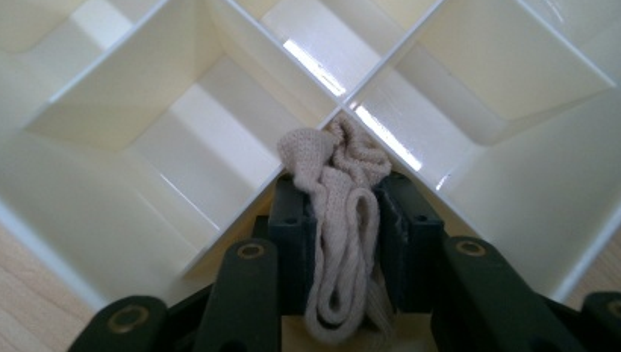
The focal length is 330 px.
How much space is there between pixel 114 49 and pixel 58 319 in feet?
0.351

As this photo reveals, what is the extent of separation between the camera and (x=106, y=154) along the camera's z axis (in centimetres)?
12.4

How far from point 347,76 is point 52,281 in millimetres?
145

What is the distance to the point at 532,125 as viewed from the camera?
4.94 inches

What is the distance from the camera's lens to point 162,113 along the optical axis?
0.136m

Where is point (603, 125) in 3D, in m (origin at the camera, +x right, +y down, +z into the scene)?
(0.083, -0.014, 0.092)

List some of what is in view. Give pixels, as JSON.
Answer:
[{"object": "beige knitted sock", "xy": [335, 155]}]

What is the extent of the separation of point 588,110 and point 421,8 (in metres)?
0.071

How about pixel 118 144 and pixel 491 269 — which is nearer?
pixel 491 269

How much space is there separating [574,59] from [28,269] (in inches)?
8.20

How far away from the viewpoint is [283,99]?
134 mm

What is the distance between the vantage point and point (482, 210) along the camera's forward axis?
0.443 feet

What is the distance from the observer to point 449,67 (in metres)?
0.144

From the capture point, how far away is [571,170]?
9.1 centimetres

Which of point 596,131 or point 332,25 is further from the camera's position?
point 332,25

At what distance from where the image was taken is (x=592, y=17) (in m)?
0.141

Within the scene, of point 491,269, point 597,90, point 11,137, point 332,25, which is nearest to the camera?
point 491,269

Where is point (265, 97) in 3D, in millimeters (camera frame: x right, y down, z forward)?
(-19, -33, 139)
